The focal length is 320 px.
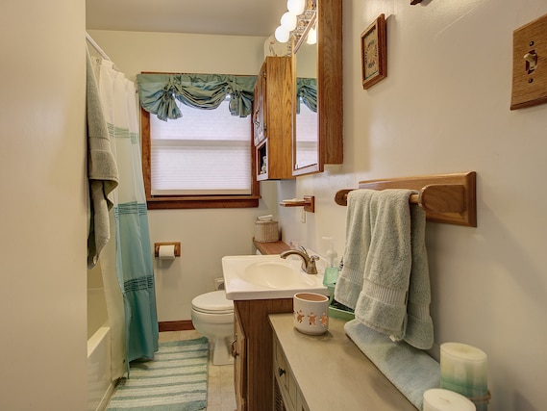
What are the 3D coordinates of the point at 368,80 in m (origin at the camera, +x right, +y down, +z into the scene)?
(0.32, -0.42, 1.11)

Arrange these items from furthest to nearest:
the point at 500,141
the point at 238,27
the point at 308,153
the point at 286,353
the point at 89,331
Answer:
1. the point at 238,27
2. the point at 89,331
3. the point at 308,153
4. the point at 286,353
5. the point at 500,141

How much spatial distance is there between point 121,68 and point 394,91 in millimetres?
2557

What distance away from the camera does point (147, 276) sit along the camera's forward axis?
2.26 meters

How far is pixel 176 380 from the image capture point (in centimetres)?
209

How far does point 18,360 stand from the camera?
834 millimetres

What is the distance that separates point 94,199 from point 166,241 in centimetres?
152

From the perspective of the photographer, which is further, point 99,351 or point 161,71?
point 161,71

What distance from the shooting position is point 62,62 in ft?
3.58

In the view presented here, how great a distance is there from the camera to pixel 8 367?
79 cm

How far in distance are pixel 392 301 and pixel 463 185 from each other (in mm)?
296

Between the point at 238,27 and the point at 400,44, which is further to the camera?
the point at 238,27

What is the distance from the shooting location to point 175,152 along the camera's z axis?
9.30 feet

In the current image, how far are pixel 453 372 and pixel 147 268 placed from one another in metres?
2.07

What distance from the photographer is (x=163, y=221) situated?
9.25 ft

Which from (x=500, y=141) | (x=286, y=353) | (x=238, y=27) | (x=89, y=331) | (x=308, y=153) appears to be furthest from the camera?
(x=238, y=27)

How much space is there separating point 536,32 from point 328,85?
0.84 metres

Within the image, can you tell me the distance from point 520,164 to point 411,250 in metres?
0.29

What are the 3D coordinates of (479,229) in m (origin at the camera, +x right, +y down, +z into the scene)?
(0.43, 0.05, 0.69)

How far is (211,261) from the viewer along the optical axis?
2.89 m

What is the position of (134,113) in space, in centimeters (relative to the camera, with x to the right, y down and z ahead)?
(-101, -67, 229)

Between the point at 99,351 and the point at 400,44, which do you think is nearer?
the point at 400,44

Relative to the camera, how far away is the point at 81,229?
4.04 feet
